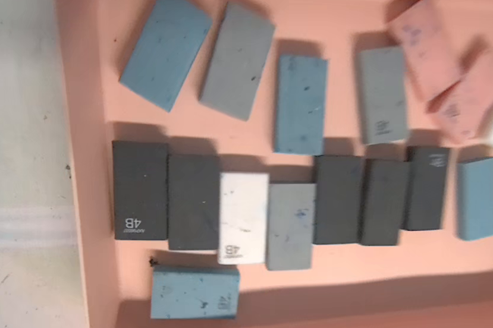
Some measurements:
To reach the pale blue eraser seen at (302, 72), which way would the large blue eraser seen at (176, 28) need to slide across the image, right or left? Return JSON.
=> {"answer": "right"}
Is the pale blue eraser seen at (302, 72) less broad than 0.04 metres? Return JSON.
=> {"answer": true}
